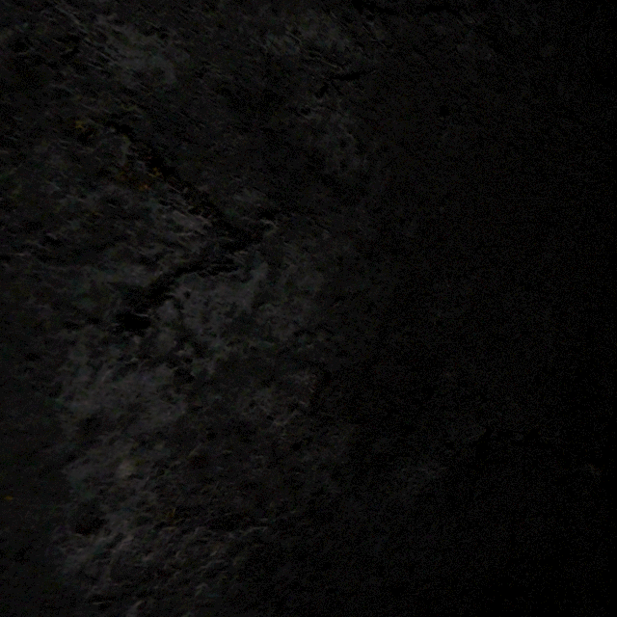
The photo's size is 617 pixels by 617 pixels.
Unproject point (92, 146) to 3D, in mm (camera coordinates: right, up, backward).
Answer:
(-616, 463, -878)

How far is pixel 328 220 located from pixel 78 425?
1.00 metres

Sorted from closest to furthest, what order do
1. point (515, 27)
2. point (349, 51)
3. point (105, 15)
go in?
point (105, 15)
point (349, 51)
point (515, 27)

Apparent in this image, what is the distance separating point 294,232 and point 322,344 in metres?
0.41

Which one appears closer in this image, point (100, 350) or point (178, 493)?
point (100, 350)

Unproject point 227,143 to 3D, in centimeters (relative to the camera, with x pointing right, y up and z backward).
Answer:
(-27, 55, -102)

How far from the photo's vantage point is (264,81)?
1078mm

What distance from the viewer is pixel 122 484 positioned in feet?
2.85

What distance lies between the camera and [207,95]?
1004mm

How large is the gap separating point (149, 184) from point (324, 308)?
2.23 feet

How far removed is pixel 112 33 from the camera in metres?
0.91

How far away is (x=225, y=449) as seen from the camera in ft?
3.19

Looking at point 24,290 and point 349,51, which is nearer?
point 24,290

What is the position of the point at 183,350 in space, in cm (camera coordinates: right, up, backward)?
(-38, -13, -94)

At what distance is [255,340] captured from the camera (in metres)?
1.02

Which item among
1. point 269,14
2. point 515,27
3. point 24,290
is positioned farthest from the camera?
point 515,27

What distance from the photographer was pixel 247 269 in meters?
1.02

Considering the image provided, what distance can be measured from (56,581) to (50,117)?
124 centimetres

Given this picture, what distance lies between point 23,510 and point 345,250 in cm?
120

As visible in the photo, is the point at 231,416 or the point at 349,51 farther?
the point at 349,51

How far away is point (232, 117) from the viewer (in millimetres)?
1031

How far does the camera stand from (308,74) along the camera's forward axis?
1143 mm

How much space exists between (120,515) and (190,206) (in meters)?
0.92
